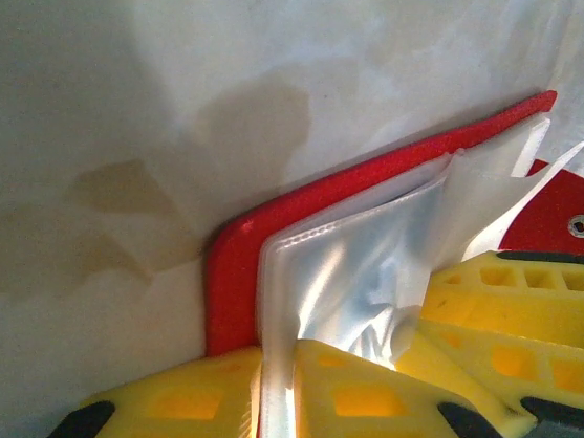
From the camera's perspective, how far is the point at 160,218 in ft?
0.191

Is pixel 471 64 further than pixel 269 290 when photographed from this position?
Yes

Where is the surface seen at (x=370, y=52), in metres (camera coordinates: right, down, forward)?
(0.014, -0.030, 0.075)

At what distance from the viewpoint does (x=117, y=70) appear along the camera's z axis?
0.045 meters

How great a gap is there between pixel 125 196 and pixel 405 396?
0.053 metres

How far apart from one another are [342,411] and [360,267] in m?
0.033

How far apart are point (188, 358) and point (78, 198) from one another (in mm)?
42

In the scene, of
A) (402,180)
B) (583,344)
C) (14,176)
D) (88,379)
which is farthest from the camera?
(583,344)

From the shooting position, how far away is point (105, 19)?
0.041 meters

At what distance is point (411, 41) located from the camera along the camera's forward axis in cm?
8.3

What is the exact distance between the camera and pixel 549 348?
10.7 centimetres

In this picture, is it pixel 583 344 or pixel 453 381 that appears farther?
pixel 583 344

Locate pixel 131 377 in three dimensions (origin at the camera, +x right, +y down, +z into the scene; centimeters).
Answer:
(-2.7, 2.7, 6.9)

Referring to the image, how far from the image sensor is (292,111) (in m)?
0.067

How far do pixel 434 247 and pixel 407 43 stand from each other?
0.201 ft

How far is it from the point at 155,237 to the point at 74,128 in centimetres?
2.0

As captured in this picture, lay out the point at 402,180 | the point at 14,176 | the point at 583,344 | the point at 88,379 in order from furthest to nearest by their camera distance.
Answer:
the point at 583,344 > the point at 402,180 > the point at 88,379 > the point at 14,176

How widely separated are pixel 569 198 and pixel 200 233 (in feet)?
0.519

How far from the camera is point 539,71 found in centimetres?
14.6

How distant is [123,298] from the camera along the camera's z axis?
0.196ft

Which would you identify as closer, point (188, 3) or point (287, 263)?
point (188, 3)

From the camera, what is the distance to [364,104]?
81 mm

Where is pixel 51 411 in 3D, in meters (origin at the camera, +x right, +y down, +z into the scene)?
(-0.036, 0.029, 0.060)
